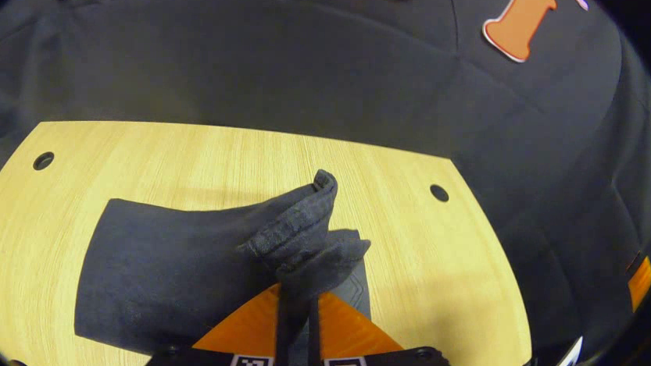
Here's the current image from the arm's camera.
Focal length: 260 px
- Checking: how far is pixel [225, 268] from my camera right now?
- 23.6 cm.
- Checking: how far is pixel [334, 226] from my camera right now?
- 35.9 cm.
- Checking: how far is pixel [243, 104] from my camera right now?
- 44.2 cm.
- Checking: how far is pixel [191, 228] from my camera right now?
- 27.0 cm.
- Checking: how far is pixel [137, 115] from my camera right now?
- 41.6 cm.
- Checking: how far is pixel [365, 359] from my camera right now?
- 6.6 cm.
